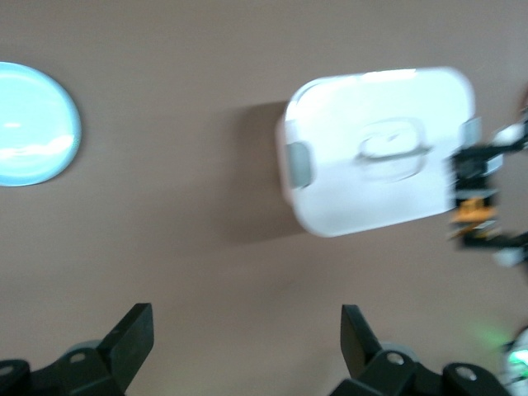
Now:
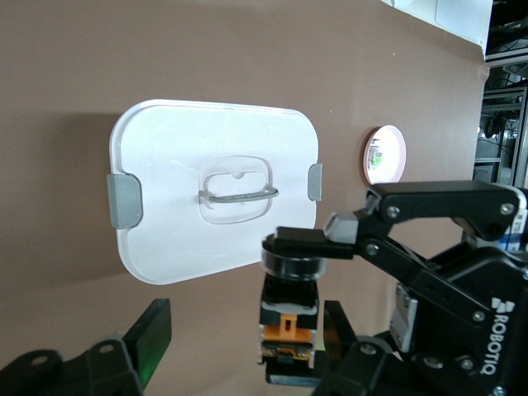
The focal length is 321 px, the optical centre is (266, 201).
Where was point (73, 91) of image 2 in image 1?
[247, 88]
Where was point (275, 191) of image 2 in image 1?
[430, 148]
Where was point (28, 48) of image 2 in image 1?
[218, 61]
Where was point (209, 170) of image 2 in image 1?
[365, 135]
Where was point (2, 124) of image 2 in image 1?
[206, 121]
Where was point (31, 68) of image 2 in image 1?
[221, 76]
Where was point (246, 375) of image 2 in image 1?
[402, 339]
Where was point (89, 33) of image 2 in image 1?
[256, 40]
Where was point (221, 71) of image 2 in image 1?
[362, 48]
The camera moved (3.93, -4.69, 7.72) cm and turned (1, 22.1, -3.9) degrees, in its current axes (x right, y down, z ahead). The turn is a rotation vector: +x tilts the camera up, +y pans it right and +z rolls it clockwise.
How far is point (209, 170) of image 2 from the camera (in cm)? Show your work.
Match in image 1: (365, 135)
Lens distortion: small
Corrected for the turn = (365, 135) rotated by (-1, -22.1, 3.9) degrees = (242, 146)
Shift in x = 242 − 209 = 33 px
Pixels from centre = 242 − 266 = -24 px
Depth = (focal length × move right − pixels from centre × move ahead) ÷ shift = (321 × 3.93 − (-24) × 7.72) ÷ 33 = (1261.53 − (-185.28)) ÷ 33 = 1446.81 ÷ 33 = 43.8 cm
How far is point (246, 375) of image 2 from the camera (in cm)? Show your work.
Match in image 1: (402, 339)
Lens distortion: small
Corrected for the turn = (402, 339) rotated by (-1, -22.1, 3.9) degrees = (262, 339)
Shift in y = 339 − 375 = -36 px
Pixels from centre = 339 − 201 = 138 px
Depth = (focal length × move down − pixels from centre × move ahead) ÷ shift = (321 × (-4.69) − 138 × 7.72) ÷ (-36) = (-1505.49 − 1065.36) ÷ (-36) = -2570.85 ÷ (-36) = 71.4 cm
